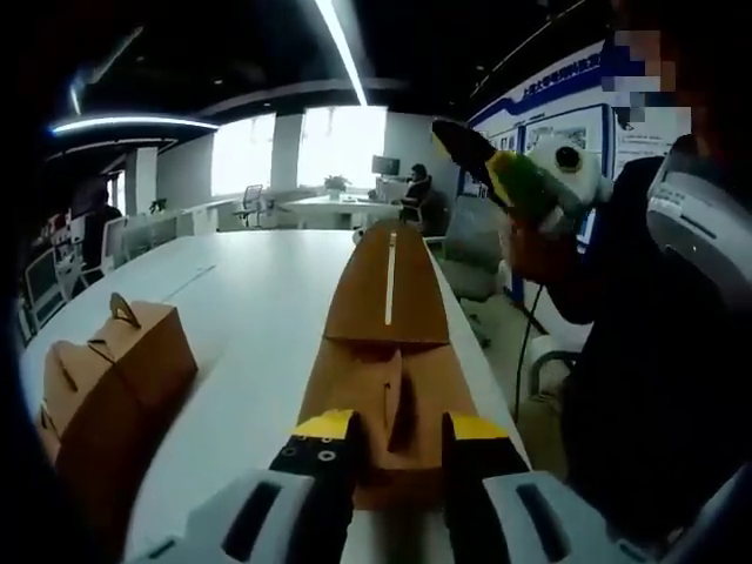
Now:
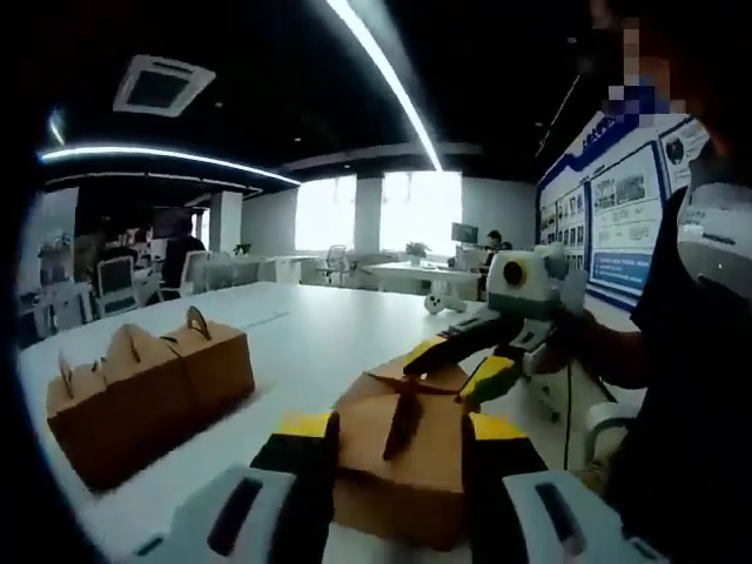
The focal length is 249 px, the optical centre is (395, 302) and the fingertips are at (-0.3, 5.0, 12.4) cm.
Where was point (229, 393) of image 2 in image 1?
[173, 383]
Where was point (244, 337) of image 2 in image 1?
[175, 313]
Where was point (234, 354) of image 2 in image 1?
[167, 336]
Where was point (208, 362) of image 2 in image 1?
[143, 356]
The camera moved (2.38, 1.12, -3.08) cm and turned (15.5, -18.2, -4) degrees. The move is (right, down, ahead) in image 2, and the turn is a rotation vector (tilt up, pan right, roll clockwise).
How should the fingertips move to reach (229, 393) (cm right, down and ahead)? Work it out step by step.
In image 1: (173, 383)
Lens distortion: too large to triangulate
Depth by eye: about 24.2 cm
Right of the camera: about -20.4 cm
Down from the camera: about 11.1 cm
From the fingertips = (right, down, depth) - fingertips = (-20.4, 11.1, 24.2) - (-0.3, 5.0, 12.4) = (-20.1, 6.1, 11.8) cm
Between the fingers? no
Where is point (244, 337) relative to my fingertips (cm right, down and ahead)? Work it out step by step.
In image 1: (175, 313)
Lens distortion: too large to triangulate
Depth by eye: about 26.8 cm
Right of the camera: about -18.8 cm
Down from the camera: about 4.4 cm
From the fingertips = (right, down, depth) - fingertips = (-18.8, 4.4, 26.8) - (-0.3, 5.0, 12.4) = (-18.5, -0.6, 14.4) cm
Between the fingers? no
